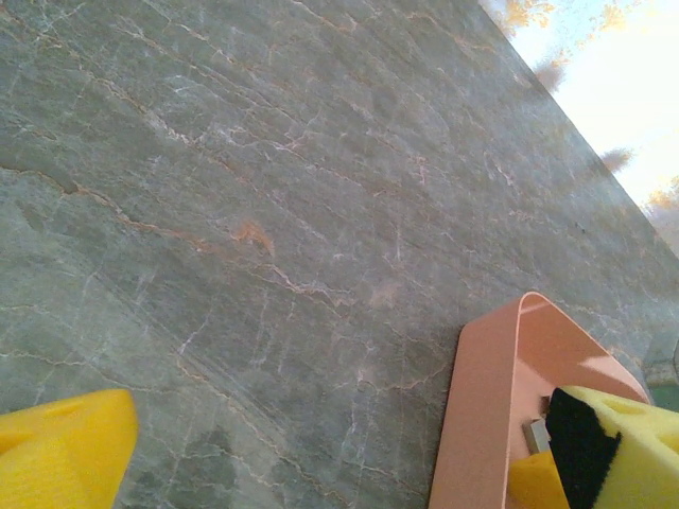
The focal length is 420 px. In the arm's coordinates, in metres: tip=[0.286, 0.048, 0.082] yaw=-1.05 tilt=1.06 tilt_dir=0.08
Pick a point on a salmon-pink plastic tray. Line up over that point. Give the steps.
Salmon-pink plastic tray: pixel (524, 349)
Where the gripper would land: (216, 428)
Error right in the picture ≈ 0.184 m
Error up in the picture ≈ 0.050 m
Picture right, in the arm's axes = (cos(yaw), sin(yaw)) = (cos(-1.05), sin(-1.05)) = (0.498, -0.867)
Picture up, in the arm's axes = (-sin(yaw), cos(yaw)) = (0.867, 0.498)
Move = error right × picture right + error up × picture up = 0.184 × (0.498, -0.867) + 0.050 × (0.867, 0.498) = (0.135, -0.135) m
New position = tip + move = (0.286, 0.048) + (0.135, -0.135) = (0.421, -0.087) m
Distance to move = √(0.135² + (-0.135)²) = 0.191 m
Lined up to begin with (within 0.02 m)? 0.191 ≥ 0.02, so no
